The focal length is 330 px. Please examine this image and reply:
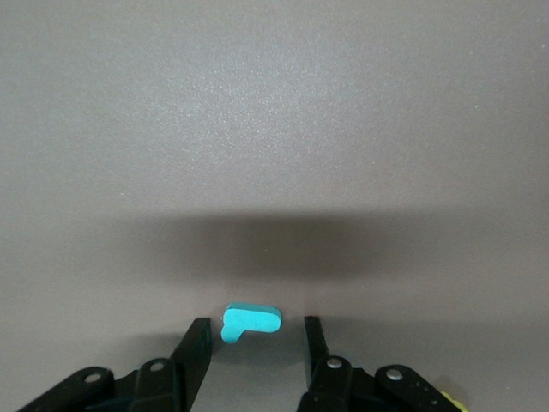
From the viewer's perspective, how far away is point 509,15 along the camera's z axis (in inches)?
5.38

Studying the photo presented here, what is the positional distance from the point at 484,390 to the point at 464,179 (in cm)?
10.1

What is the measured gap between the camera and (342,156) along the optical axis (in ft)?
0.467

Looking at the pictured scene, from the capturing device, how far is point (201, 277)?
147 millimetres

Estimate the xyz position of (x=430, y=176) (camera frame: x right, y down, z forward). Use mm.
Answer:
(67, -15, 144)

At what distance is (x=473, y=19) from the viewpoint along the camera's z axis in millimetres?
137

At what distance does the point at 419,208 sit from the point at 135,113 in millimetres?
128

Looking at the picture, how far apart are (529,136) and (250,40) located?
12.7 cm

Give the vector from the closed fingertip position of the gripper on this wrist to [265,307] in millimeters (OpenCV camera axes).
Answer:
(5, -18, -16)

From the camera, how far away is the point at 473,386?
15.7 cm

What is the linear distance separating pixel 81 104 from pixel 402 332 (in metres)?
0.173

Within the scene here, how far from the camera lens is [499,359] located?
155 millimetres

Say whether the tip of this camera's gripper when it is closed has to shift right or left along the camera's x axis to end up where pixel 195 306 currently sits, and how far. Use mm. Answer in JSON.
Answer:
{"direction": "left", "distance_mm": 26}

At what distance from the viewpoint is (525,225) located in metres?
0.147

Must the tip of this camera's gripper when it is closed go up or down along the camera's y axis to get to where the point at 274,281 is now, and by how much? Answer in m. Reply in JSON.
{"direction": "up", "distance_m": 0.030}

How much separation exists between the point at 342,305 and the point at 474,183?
80mm

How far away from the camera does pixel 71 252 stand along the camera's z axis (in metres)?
0.145

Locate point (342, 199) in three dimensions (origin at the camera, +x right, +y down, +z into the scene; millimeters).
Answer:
(28, -4, 145)

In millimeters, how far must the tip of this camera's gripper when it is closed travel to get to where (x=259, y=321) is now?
22

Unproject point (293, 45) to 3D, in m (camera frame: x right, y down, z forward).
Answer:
(0.007, -0.068, 0.137)

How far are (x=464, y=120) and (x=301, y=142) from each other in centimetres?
7.1

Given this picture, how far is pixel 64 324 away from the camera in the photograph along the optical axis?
0.488 feet
